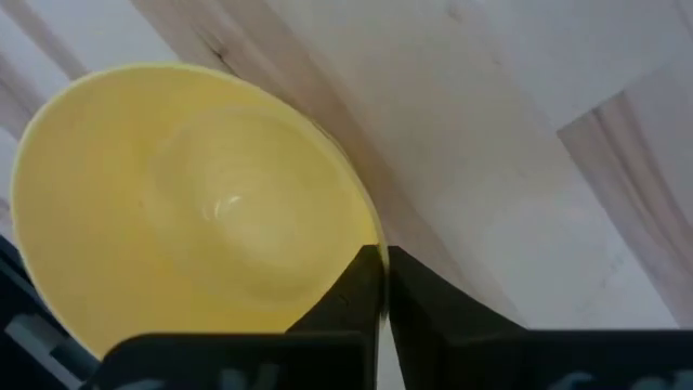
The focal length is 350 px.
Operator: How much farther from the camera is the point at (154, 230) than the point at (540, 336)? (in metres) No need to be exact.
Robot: 0.11 m
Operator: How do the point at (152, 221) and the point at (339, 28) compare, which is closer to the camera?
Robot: the point at (339, 28)
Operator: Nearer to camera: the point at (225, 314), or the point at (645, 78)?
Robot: the point at (645, 78)
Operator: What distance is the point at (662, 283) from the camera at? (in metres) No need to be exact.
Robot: 0.13 m
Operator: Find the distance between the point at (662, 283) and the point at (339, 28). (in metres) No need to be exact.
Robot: 0.15 m
